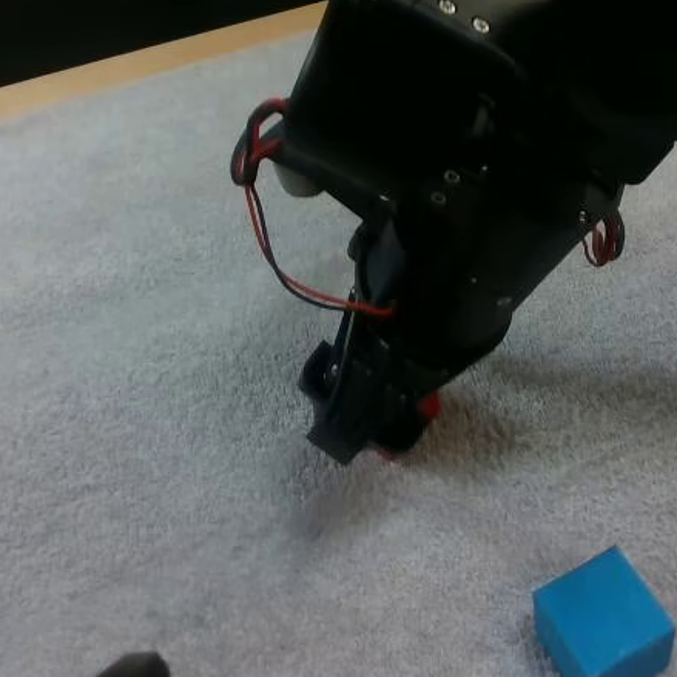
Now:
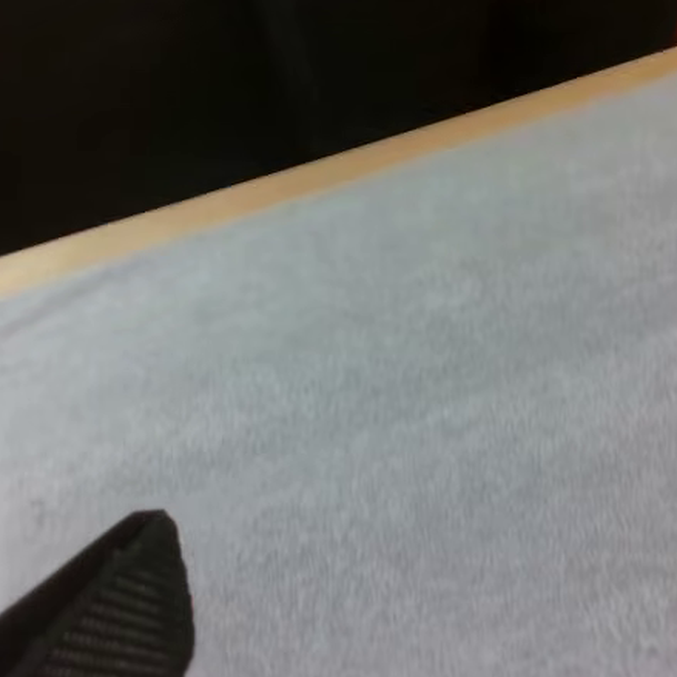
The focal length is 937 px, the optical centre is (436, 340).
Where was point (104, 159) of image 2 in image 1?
out of view
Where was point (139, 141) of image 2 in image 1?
out of view
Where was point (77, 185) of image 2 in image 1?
out of view
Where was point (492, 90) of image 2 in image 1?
out of view
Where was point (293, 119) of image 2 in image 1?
out of view
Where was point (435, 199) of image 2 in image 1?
out of view
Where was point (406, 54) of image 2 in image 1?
out of view
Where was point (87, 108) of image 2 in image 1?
out of view
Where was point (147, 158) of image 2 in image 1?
out of view
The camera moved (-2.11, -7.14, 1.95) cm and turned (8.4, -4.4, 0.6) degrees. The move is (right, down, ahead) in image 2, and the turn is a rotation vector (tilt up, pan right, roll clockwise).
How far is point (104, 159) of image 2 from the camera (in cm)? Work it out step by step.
Same point in image 1: out of view, so can't triangulate
Depth by eye ≈ 74.9 cm
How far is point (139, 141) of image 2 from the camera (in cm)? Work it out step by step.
Same point in image 1: out of view, so can't triangulate
Depth by eye ≈ 74.7 cm
